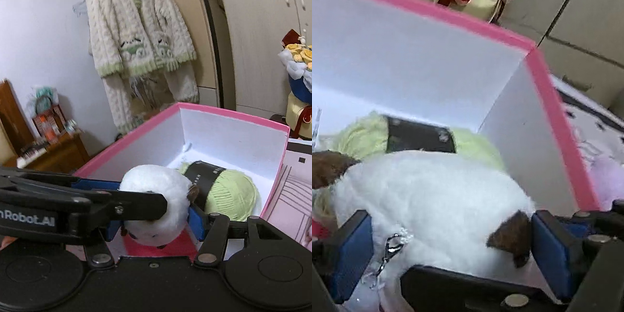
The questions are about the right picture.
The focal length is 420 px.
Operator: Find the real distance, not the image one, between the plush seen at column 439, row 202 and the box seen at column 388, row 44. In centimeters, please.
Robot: Around 20.3 cm.
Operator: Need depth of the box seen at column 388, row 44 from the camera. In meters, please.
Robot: It's roughly 0.316 m from the lens.
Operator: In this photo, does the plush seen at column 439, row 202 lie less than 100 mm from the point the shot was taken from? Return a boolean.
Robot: false
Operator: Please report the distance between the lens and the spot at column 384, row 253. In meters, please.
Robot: Somewhere near 0.144 m.
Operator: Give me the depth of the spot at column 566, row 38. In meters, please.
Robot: That's 1.093 m.
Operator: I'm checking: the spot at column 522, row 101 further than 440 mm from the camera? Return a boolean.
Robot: false
